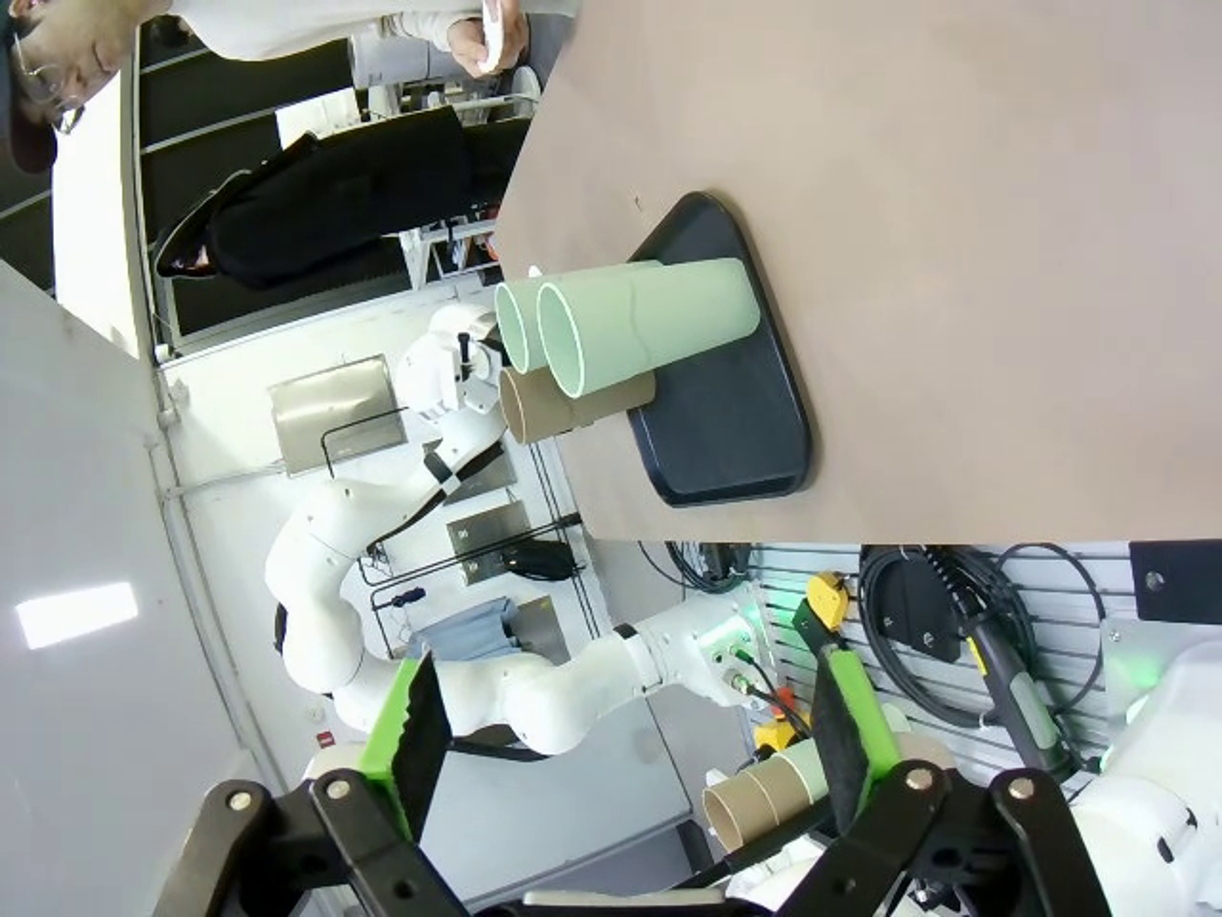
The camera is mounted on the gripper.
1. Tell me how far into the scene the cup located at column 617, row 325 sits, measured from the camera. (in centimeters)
47.3 centimeters
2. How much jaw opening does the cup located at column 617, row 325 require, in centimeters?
7.2 centimeters
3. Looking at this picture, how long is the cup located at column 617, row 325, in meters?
0.169 meters
